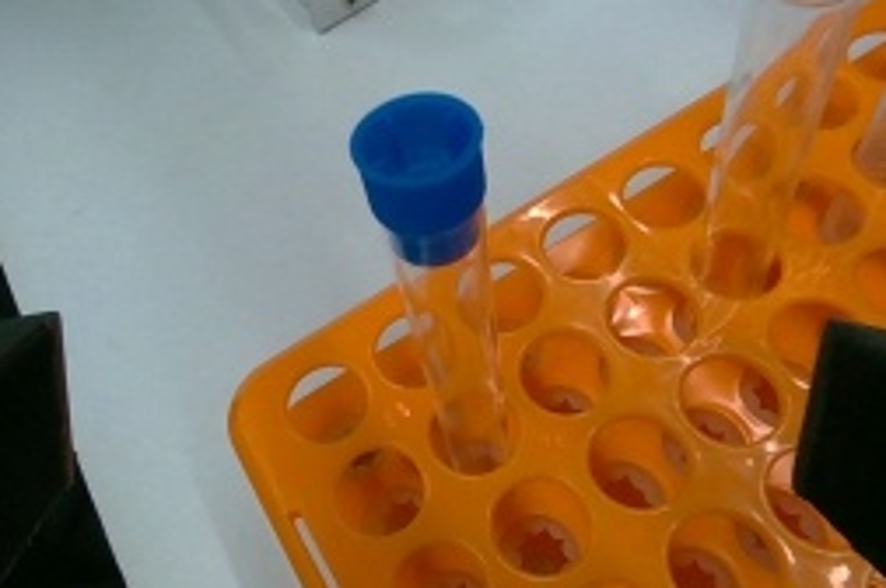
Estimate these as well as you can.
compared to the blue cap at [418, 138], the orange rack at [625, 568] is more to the right in this shot.
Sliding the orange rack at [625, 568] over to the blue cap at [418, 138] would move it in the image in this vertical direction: up.
